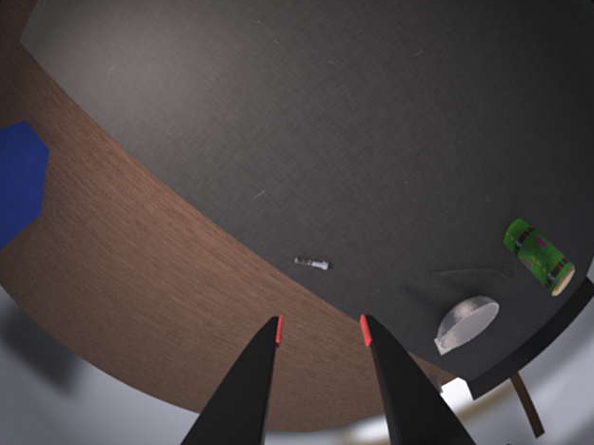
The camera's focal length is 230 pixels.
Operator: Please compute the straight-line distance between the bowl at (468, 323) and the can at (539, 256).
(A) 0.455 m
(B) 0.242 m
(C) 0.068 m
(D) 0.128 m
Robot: B
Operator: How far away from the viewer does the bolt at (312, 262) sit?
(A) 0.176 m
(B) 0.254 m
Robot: B
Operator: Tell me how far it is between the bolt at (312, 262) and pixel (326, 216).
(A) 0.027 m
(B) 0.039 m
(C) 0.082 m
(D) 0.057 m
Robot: D
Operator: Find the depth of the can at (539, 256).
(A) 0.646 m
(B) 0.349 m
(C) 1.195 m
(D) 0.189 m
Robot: D
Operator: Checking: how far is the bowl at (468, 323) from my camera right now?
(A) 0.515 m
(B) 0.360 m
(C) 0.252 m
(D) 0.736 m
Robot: B
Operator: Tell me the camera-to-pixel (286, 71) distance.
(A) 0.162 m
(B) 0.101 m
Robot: A
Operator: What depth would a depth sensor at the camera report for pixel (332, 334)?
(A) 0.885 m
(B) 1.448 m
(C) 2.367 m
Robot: B
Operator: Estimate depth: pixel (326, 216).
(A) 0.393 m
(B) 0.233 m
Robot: B
